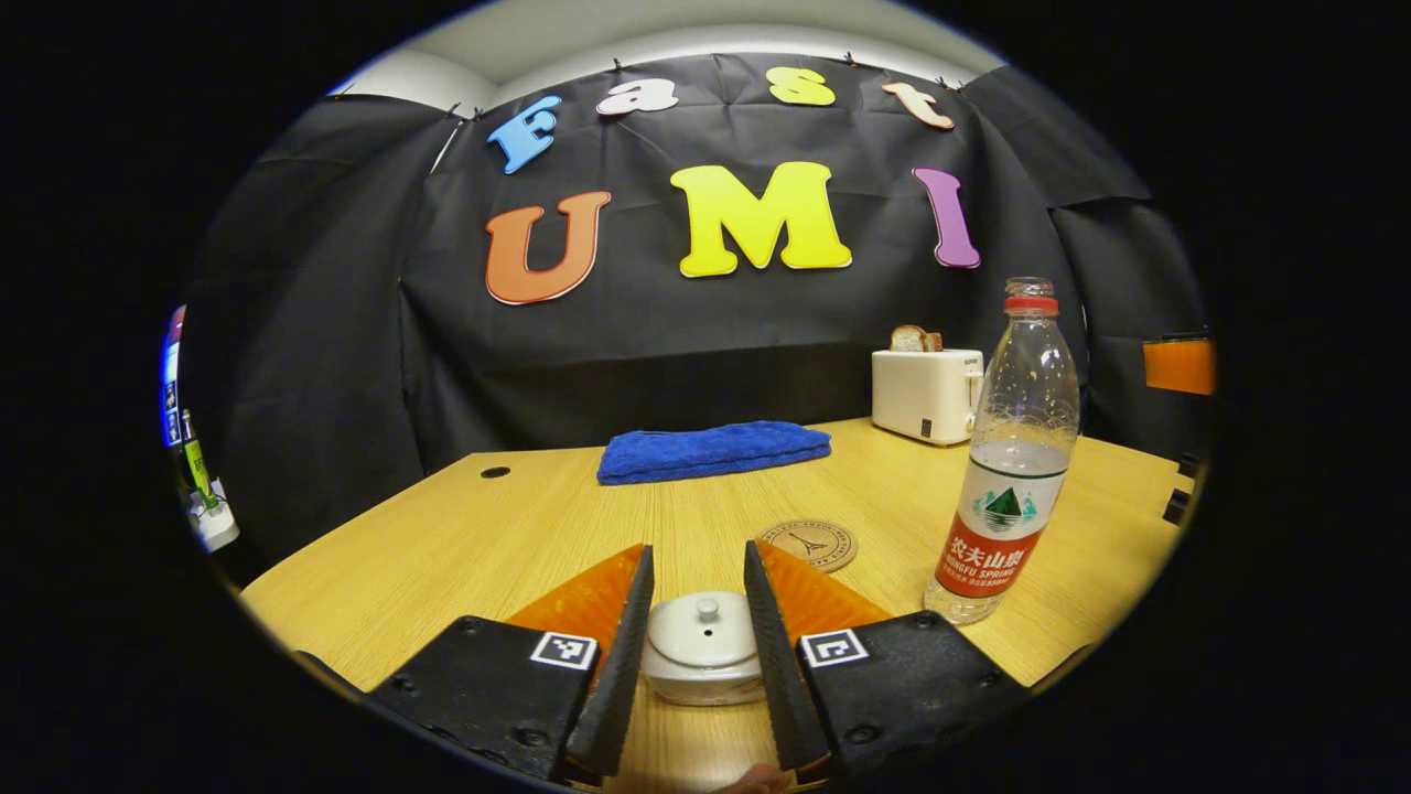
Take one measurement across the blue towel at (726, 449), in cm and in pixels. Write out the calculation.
Real size ≈ 33.5 cm
Opposite edges: (602, 460), (829, 441)
Apparent size = √((829 − 602)² + (460 − 441)²) = 228 px
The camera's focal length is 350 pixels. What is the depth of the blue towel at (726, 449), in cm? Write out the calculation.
Distance from the camera = focal length × real size ÷ apparent size = 350 × 33.5 ÷ 228 = 51.4 cm
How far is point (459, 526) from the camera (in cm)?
31.5
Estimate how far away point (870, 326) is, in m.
0.617
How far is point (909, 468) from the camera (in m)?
0.406
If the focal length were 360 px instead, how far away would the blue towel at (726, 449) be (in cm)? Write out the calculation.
Distance from the camera = focal length × real size ÷ apparent size = 360 × 33.5 ÷ 228 = 52.9 cm
